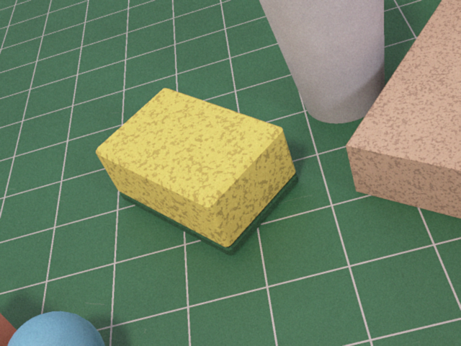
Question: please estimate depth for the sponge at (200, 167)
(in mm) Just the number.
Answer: 307

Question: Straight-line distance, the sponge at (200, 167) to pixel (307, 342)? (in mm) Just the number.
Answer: 95

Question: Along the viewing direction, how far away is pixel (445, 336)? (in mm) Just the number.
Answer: 255

